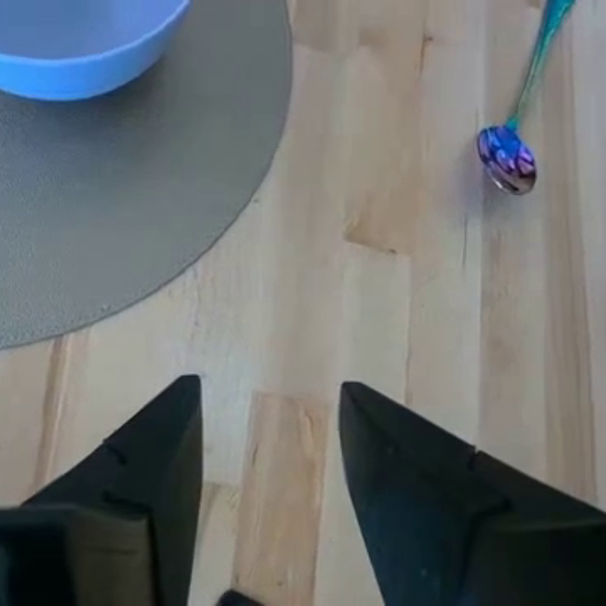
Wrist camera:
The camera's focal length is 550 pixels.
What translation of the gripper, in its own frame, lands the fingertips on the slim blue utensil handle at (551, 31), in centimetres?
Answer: Right: 21.6 centimetres / up: 10.9 centimetres / forward: 32.8 centimetres.
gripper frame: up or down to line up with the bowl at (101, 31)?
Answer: Up.
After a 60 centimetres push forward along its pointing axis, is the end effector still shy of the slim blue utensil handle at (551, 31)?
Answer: No.
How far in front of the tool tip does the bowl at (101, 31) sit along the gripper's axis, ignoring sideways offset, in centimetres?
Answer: 23.7 centimetres.
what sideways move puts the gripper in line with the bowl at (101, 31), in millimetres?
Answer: Left: 81 millimetres.
